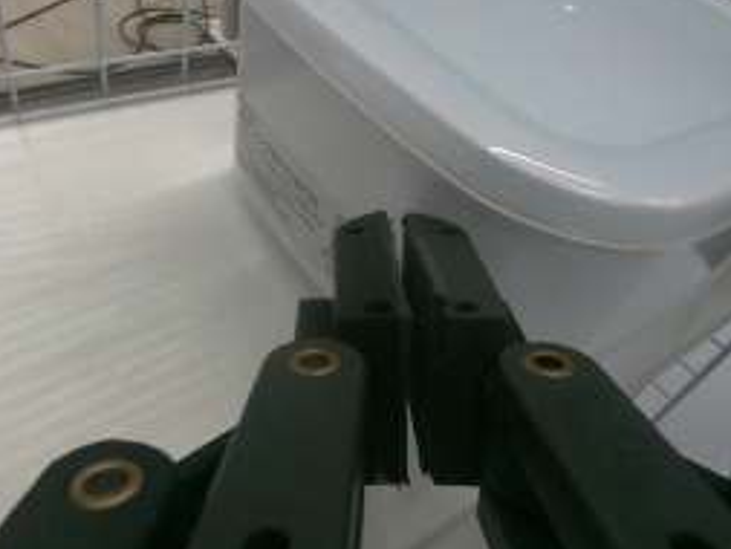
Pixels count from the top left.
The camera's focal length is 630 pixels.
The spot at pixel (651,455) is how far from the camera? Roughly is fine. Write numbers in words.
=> two inches
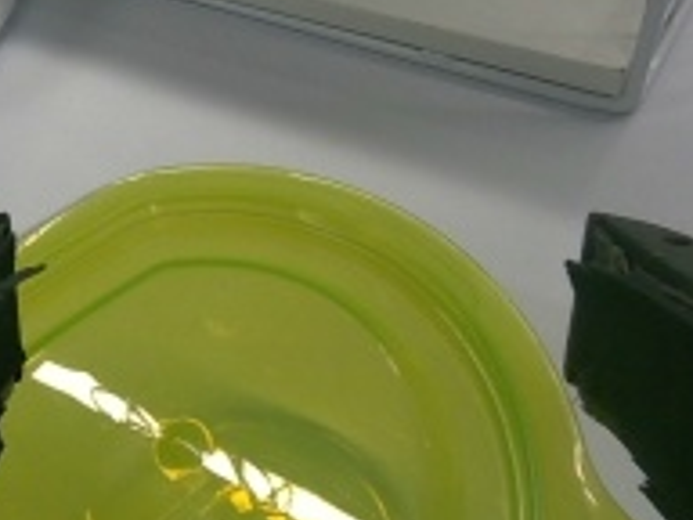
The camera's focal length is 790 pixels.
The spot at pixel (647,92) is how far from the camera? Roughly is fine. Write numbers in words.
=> nine inches
